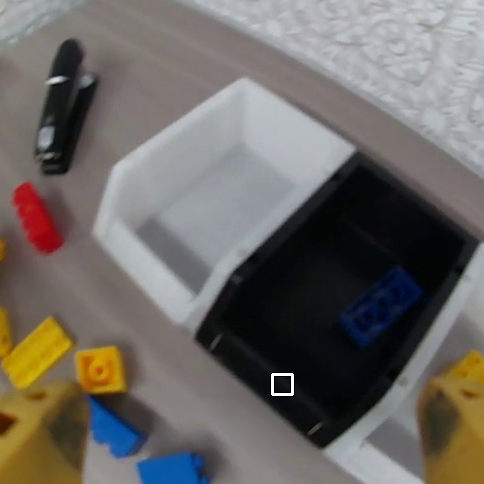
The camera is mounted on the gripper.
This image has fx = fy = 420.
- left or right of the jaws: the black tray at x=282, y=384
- right
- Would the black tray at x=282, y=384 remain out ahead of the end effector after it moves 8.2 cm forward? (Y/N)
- Y
